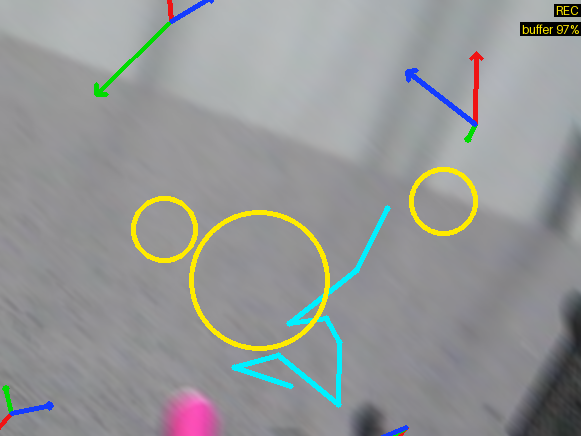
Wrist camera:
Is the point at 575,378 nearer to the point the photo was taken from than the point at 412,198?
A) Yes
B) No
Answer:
A)
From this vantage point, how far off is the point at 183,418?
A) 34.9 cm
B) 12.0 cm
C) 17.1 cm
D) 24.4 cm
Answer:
A)
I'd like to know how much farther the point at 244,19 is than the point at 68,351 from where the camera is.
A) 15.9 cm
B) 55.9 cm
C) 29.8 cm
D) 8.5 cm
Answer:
C)
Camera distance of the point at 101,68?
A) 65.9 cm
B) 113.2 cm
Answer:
A)
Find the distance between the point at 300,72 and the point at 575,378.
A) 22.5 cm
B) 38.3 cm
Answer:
B)
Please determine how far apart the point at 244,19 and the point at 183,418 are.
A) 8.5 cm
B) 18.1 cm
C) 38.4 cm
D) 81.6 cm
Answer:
C)
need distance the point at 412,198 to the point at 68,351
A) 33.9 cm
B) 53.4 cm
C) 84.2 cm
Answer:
A)
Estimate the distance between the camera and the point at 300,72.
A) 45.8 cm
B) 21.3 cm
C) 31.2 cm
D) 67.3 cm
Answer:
D)
